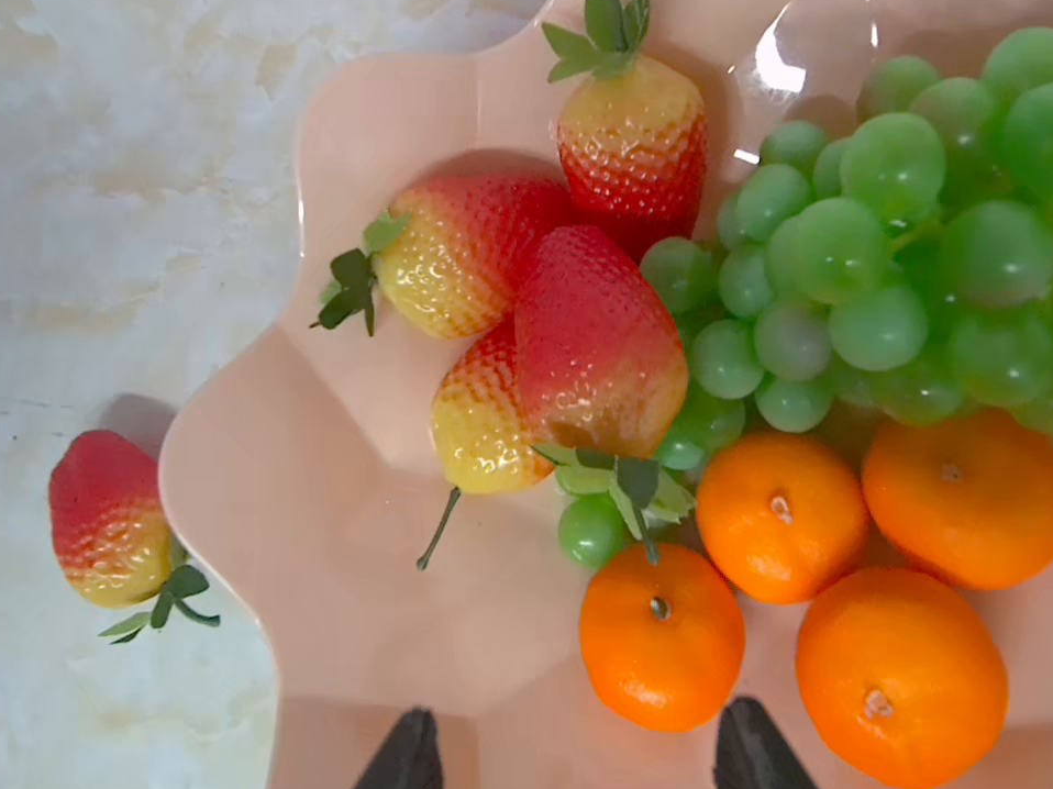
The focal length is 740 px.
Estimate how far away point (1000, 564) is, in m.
0.166
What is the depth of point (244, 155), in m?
0.283
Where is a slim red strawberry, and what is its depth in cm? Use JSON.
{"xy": [601, 359], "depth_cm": 16.9}
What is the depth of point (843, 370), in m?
0.170
